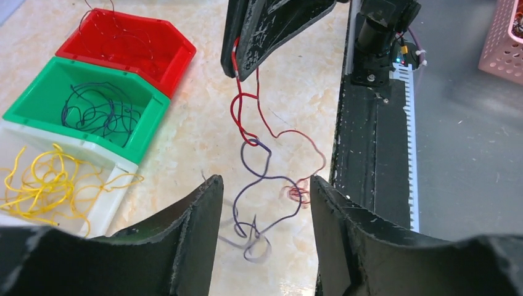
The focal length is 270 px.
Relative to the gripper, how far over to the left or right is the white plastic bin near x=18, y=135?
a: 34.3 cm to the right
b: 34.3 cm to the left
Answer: b
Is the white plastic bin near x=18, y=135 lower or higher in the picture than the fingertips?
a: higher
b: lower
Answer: a
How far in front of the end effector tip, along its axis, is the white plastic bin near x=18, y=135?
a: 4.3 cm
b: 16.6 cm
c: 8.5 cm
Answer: b
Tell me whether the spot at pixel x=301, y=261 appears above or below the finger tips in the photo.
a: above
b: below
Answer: b
